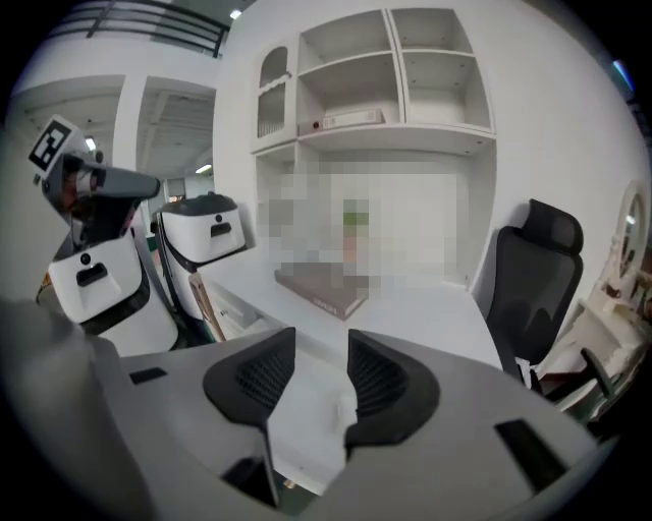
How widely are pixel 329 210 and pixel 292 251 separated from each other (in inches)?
12.43

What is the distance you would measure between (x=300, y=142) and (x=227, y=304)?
2.281 ft

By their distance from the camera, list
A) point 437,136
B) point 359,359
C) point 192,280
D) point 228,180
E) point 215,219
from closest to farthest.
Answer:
point 359,359 → point 437,136 → point 192,280 → point 215,219 → point 228,180

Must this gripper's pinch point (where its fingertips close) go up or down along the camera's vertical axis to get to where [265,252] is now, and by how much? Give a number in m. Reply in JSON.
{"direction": "up", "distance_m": 0.069}

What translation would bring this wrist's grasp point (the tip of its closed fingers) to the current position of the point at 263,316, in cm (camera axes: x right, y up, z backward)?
(-15.6, -10.6, -26.3)

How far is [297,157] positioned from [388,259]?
600 mm

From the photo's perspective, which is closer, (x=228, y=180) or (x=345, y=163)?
(x=345, y=163)

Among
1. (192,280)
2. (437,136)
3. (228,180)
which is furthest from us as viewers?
(228,180)

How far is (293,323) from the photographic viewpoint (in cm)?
32.7

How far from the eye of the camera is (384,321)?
34.1cm

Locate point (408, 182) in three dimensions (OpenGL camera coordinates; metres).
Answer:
(0.376, 0.337, -0.615)

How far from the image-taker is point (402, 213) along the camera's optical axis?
67.2 cm

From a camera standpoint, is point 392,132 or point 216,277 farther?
point 216,277

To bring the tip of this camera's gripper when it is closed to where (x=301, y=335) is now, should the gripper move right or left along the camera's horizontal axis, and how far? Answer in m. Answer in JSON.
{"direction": "left", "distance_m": 0.047}

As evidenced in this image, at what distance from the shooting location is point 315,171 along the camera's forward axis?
69.0 cm

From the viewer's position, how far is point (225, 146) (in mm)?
1080

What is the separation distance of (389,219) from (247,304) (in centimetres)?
70.0

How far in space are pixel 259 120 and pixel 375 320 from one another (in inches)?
37.62

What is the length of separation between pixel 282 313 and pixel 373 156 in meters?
0.761

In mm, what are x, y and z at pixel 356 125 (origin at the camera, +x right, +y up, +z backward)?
(102, 442, -422)

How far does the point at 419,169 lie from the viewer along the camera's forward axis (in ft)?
1.874

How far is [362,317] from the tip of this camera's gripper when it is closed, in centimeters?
27.9

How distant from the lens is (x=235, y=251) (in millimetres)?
1059

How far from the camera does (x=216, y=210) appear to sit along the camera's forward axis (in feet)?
2.787

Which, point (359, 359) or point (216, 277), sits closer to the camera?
point (359, 359)

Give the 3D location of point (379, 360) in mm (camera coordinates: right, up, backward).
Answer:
(29, -56, -71)

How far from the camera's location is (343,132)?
0.458 m
